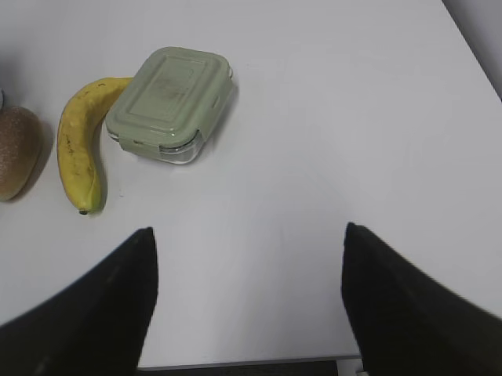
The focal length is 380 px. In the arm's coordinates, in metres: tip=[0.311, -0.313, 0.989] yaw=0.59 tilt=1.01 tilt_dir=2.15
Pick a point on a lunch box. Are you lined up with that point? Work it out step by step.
Lunch box: pixel (169, 102)
Where the gripper would land, going straight down: (241, 360)
Offset right in the image ≈ -0.074 m
Offset up in the image ≈ 0.236 m
Image right, in the arm's axes = (cos(yaw), sin(yaw)) = (cos(0.59), sin(0.59)) = (0.831, 0.556)
Image up, in the arm's axes = (-sin(yaw), cos(yaw)) = (-0.556, 0.831)
Move = offset right × image right + offset up × image up = -0.074 × (0.831, 0.556) + 0.236 × (-0.556, 0.831) = (-0.193, 0.155) m
Goal = tip + move = (0.311, -0.313) + (-0.193, 0.155) = (0.118, -0.158) m
Length of the move = √((-0.193)² + 0.155²) = 0.248 m
Lined up (within 0.02 m)? 0.248 ≥ 0.02, so no
